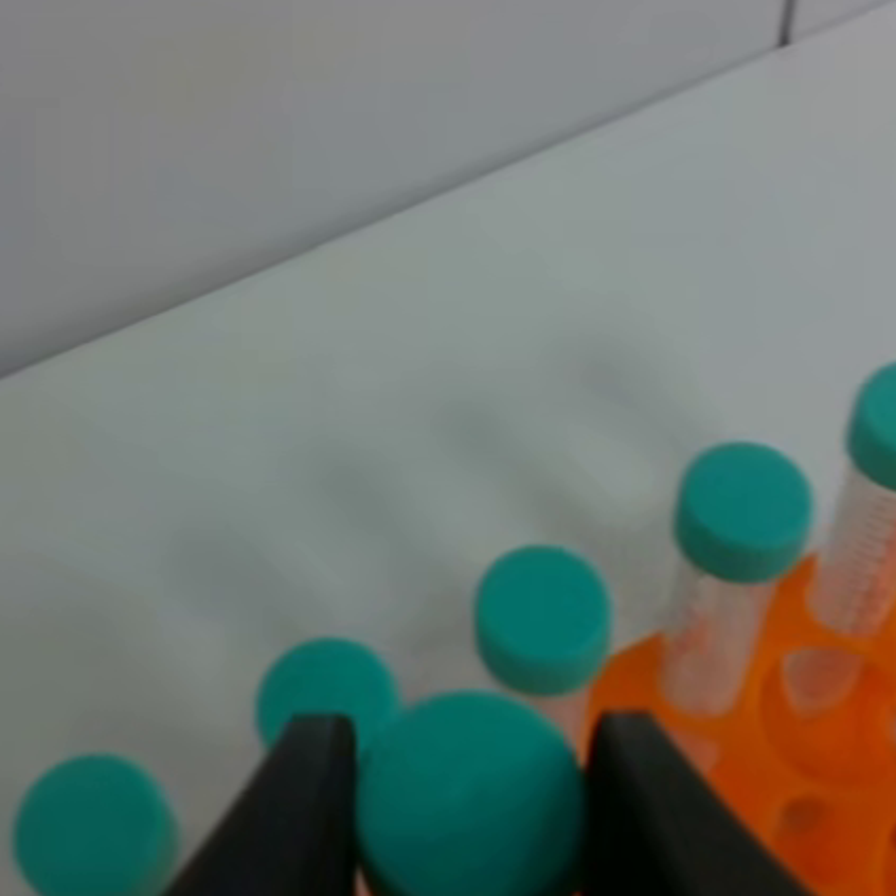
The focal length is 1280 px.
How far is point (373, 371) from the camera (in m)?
0.365
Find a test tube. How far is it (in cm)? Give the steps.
Pixel: (467, 782)
Endpoints: (359, 843), (581, 843)
Span in pixels = 581 − 359 = 222 px
Real span ≈ 1.8 cm
Depth = focal length × real span ÷ span in pixels = 1280 × 1.8 ÷ 222 = 10.4 cm
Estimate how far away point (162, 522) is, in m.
0.335
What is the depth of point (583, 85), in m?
0.408
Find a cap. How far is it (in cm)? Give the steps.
Pixel: (740, 522)
Endpoints: (742, 443), (742, 581)
Span in pixels = 581 − 443 = 138 px
Real span ≈ 2.1 cm
Depth = focal length × real span ÷ span in pixels = 1280 × 2.1 ÷ 138 = 19.5 cm
